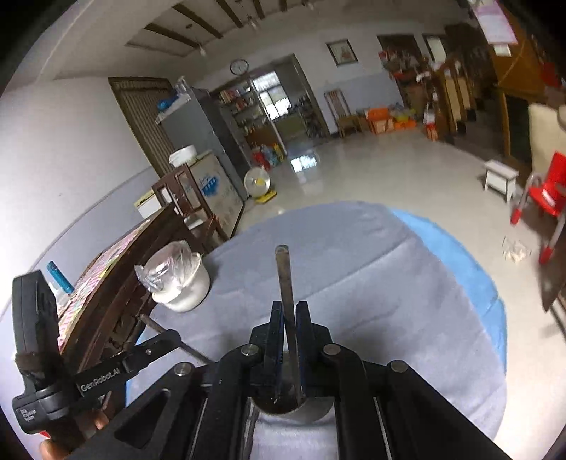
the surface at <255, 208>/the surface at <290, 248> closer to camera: The surface at <290, 248>.
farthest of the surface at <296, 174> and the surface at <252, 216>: The surface at <296, 174>.
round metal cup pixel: <294, 410>
